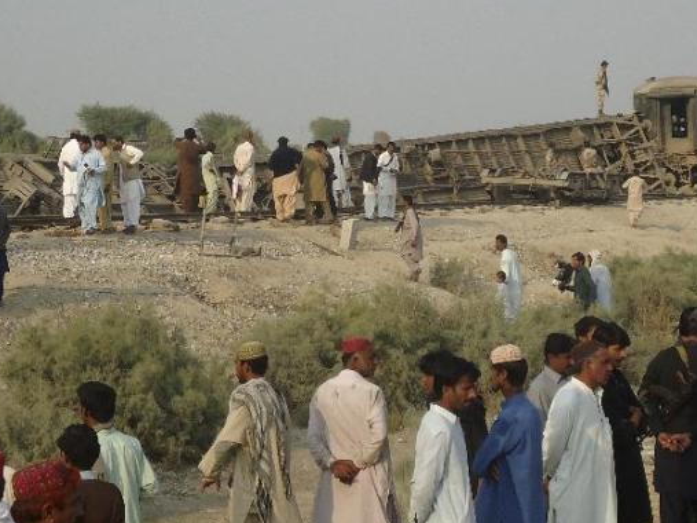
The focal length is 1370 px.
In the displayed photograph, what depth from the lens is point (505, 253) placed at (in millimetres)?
18965

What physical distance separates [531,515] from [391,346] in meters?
9.99

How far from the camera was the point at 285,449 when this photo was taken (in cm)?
722

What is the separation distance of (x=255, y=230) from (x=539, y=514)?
16.2 metres

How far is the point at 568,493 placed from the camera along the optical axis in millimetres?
6958

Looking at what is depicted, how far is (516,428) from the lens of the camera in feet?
21.5

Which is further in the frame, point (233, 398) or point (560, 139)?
point (560, 139)

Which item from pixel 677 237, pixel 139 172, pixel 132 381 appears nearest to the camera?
pixel 132 381

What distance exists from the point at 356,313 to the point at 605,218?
15.4 meters

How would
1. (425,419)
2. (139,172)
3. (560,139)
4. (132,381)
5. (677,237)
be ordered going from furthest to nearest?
1. (560,139)
2. (677,237)
3. (139,172)
4. (132,381)
5. (425,419)

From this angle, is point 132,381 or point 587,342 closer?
point 587,342

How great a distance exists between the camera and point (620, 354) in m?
7.62

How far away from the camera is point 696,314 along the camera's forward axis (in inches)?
327

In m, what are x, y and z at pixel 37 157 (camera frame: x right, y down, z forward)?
(-5.72, -1.91, 25.20)

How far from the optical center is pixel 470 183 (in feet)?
113

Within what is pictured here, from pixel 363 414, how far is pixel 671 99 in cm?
3252

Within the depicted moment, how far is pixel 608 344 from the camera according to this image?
299 inches

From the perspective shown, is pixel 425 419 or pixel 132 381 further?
pixel 132 381

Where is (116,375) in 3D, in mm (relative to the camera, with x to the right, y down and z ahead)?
(-2266, 1105, 13388)

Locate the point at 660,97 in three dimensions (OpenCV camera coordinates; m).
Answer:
(8.71, -4.58, 38.12)

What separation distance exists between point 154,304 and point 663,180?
78.4ft

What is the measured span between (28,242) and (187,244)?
2.41 metres

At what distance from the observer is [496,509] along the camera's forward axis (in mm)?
6580
